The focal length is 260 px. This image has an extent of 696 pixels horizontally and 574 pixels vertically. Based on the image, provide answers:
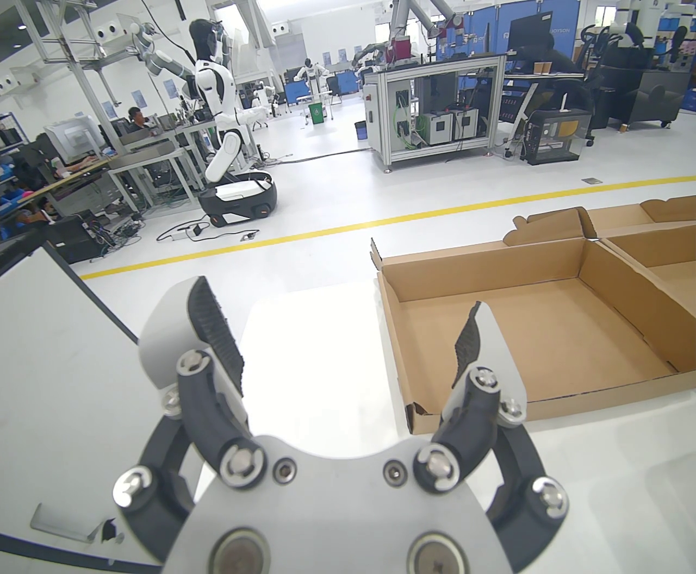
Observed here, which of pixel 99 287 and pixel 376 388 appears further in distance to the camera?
pixel 99 287

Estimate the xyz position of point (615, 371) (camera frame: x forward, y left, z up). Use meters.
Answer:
(0.273, -0.314, -0.092)

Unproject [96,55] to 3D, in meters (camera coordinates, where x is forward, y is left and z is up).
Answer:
(2.892, 3.099, 2.994)

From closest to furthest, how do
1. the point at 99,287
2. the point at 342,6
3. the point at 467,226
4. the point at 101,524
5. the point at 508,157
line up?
the point at 101,524 < the point at 467,226 < the point at 99,287 < the point at 508,157 < the point at 342,6

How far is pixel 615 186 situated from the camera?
1.899 metres

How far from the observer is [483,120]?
9.008 ft

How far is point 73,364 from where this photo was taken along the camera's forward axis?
0.386m

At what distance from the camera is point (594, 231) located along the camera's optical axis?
36.8 cm

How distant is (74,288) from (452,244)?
1.771 meters

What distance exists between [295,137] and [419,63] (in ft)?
9.322

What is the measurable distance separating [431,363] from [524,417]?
0.872 feet

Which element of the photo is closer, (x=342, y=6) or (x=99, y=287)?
(x=99, y=287)

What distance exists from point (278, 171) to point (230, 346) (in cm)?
387.8

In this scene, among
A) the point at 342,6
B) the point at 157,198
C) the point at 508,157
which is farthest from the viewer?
the point at 342,6

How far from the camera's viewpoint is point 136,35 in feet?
7.657

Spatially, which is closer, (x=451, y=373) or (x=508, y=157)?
(x=451, y=373)

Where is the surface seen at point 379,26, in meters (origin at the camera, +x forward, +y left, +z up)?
(4.643, -0.763, 5.029)

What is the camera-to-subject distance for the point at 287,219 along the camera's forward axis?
93.92 inches

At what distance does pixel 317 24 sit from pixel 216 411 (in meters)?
7.085

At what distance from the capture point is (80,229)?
2.428m

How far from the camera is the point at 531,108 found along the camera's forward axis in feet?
7.971

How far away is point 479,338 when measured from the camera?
0.097 m

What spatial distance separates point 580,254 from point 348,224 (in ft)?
6.054
